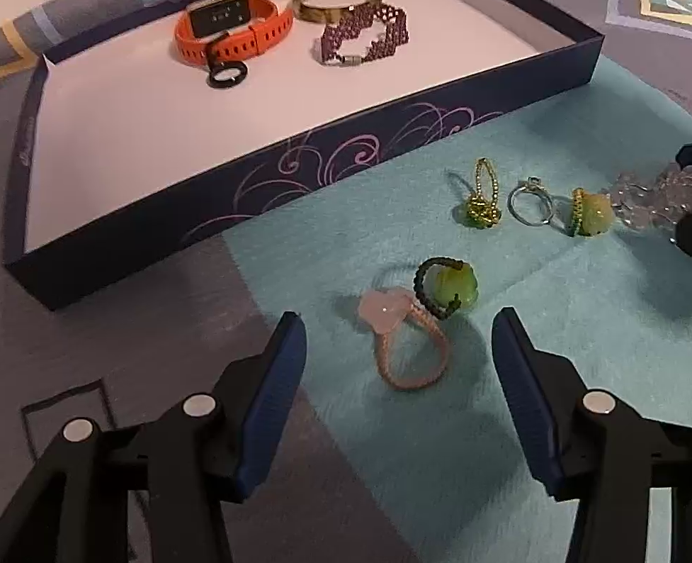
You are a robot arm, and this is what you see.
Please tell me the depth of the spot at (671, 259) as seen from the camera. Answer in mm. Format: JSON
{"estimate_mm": 139}
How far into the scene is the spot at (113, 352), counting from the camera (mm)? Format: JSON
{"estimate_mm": 136}
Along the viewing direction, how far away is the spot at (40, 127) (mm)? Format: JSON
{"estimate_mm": 192}
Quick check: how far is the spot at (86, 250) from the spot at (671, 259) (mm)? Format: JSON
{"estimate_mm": 219}
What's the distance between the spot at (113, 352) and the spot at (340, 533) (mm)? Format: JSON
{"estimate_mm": 94}
